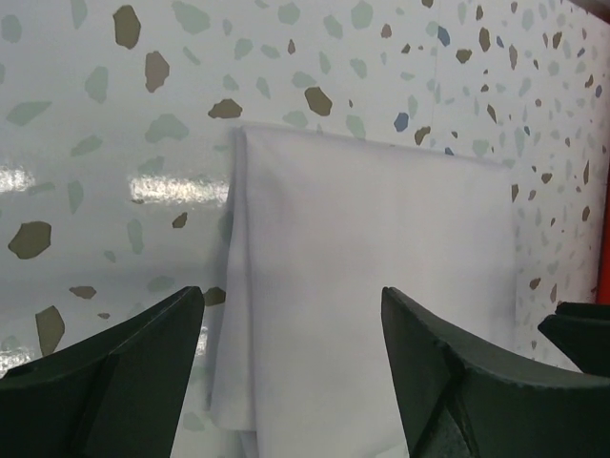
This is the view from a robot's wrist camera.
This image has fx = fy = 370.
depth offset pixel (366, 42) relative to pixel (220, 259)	37 millimetres.
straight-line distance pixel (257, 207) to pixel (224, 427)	130 millimetres.
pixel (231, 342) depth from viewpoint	219 millimetres.
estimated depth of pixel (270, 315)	204 millimetres.
